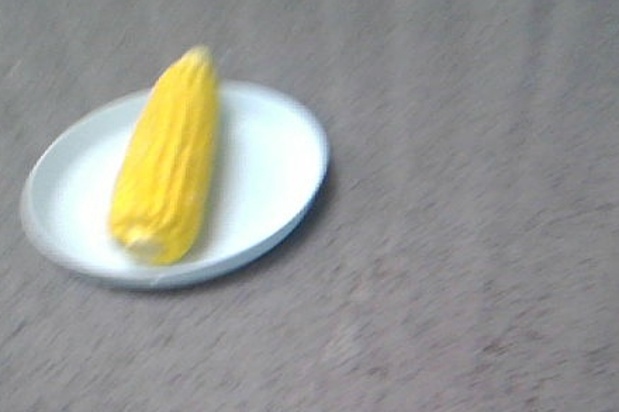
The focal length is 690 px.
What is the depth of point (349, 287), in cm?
38.9
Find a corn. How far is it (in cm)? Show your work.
Pixel: (162, 183)
Edges: (128, 145), (212, 162)
Size in the image = sqrt((212 - 128)**2 + (162 - 145)**2) = 86 px
Actual size ~ 4.9 cm
Depth = focal length * actual size / size in the image = 690 * 4.9 / 86 = 39.3 cm
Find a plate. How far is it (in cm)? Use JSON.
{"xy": [272, 141], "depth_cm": 47.5}
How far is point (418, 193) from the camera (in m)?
0.441
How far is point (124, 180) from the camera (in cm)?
38.7
